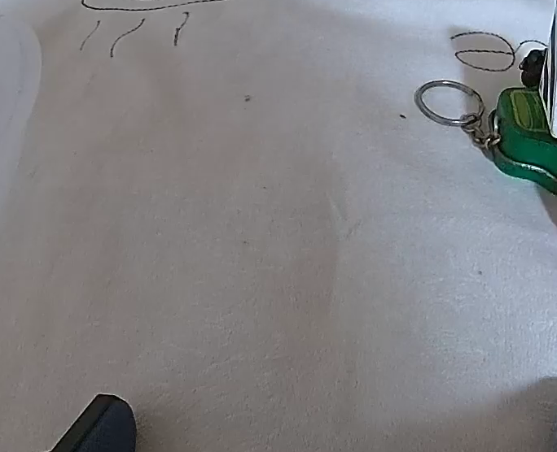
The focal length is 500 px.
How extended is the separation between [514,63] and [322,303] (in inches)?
5.42

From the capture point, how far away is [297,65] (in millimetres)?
192

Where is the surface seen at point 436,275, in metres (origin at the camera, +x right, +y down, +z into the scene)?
(0.041, 0.013, 0.126)

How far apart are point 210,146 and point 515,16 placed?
6.32 inches

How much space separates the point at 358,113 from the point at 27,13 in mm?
228

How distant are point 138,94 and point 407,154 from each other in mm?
108

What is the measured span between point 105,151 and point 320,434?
0.402ft

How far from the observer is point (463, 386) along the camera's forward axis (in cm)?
10.7

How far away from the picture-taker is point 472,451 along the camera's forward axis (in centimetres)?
9.7

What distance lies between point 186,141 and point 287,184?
0.042 m

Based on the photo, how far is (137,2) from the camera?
248 mm

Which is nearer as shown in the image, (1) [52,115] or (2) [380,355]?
(2) [380,355]

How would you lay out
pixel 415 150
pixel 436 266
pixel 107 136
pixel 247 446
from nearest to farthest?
1. pixel 247 446
2. pixel 436 266
3. pixel 415 150
4. pixel 107 136

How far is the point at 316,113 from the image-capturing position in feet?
0.565

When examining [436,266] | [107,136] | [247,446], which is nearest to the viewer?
[247,446]

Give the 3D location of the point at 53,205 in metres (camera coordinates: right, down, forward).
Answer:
(-0.077, -0.008, 0.159)

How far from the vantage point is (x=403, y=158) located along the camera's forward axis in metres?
0.155

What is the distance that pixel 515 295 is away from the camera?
4.72 inches

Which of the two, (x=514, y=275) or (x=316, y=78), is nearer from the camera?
(x=514, y=275)

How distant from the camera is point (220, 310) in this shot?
0.127m

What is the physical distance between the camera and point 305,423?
0.350ft

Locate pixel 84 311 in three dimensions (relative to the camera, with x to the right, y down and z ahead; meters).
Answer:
(-0.055, 0.023, 0.132)

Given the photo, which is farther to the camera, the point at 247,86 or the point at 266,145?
the point at 247,86
